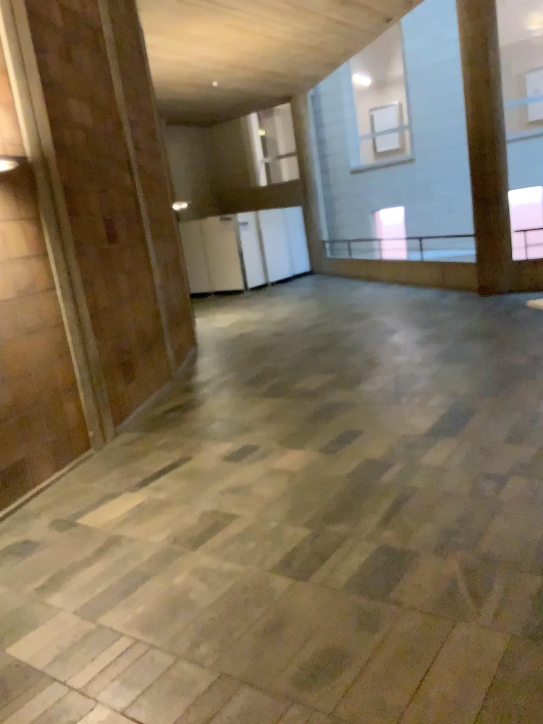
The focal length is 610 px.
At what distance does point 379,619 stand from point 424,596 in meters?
0.23

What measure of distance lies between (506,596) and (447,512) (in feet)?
2.36

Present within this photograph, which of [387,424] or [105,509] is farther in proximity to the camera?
[387,424]

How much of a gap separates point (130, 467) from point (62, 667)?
2067mm

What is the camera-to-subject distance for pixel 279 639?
91.5 inches

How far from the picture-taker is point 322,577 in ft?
8.79

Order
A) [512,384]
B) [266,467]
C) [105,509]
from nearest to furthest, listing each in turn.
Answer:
[105,509] < [266,467] < [512,384]

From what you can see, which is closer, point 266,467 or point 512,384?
point 266,467

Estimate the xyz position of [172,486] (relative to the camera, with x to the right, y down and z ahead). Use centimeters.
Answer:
(-64, 81, 391)

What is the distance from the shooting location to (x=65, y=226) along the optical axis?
15.1ft

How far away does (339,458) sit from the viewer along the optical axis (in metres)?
3.97

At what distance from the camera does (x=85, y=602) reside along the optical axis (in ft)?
9.03

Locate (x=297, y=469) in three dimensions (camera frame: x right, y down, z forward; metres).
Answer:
(0.16, 0.70, 3.89)

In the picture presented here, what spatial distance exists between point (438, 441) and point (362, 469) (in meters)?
0.62

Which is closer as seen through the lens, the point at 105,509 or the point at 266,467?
the point at 105,509

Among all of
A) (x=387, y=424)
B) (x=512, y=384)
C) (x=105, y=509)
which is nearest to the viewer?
(x=105, y=509)

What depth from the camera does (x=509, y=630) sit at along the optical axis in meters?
2.20

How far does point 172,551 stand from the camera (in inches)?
121

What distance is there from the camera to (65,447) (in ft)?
14.5

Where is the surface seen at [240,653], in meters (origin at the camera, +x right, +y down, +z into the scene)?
(-0.12, 1.10, 2.28)

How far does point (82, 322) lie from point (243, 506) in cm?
211

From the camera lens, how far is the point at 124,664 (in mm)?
2312

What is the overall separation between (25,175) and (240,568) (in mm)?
3071
